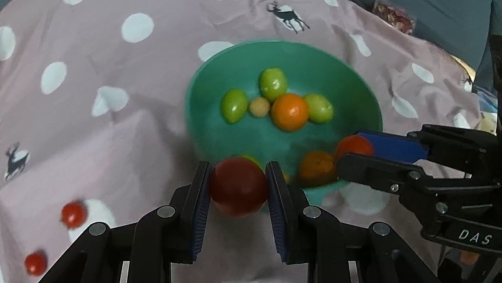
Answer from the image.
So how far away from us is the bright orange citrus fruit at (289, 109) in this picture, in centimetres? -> Somewhere near 26.7 centimetres.
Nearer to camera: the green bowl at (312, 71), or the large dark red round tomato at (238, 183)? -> Should be the large dark red round tomato.
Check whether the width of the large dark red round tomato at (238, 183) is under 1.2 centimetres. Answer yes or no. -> no
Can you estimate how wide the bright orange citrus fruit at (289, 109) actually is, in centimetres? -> Roughly 4.6 centimetres.
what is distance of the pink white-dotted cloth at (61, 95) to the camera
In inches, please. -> The camera is 12.8 inches from the pink white-dotted cloth at (61, 95).
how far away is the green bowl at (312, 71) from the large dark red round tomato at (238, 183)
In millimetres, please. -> My estimate is 239 millimetres.
